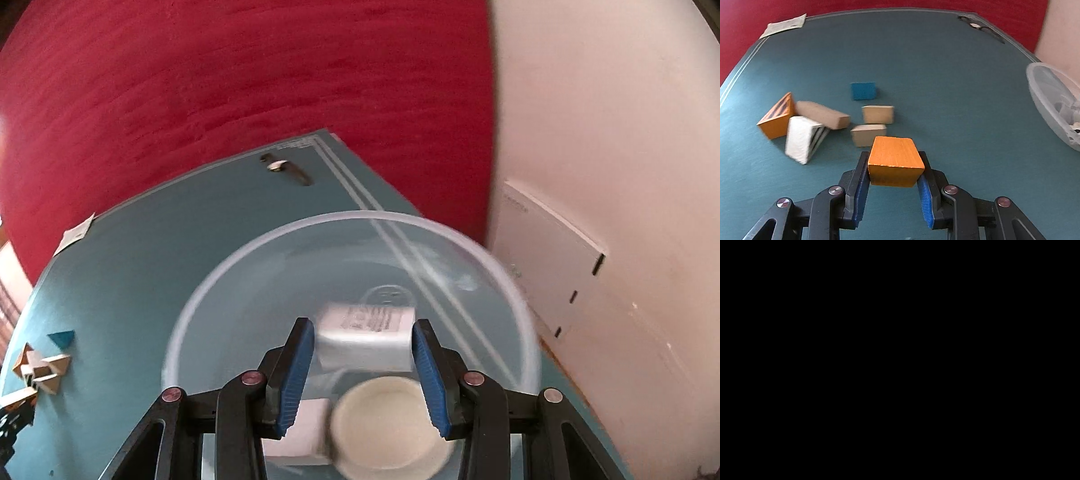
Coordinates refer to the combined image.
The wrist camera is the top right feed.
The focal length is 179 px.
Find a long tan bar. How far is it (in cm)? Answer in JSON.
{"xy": [823, 115], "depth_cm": 16.6}
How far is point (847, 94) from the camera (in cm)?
22.5
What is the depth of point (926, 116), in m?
0.203
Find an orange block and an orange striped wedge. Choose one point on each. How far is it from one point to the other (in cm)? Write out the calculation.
Orange block: pixel (894, 163), depth ~ 9.0 cm
Orange striped wedge: pixel (777, 119), depth ~ 15.4 cm
Offset across the image ~ 12.1 cm
Depth offset = 15.4 - 9.0 = 6.4 cm
Straight-line distance = sqrt(offset across the image**2 + depth offset**2) = sqrt(12.1**2 + 6.4**2) = 13.7 cm
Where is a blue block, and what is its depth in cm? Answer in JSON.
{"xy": [863, 90], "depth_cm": 20.9}
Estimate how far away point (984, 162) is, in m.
0.160
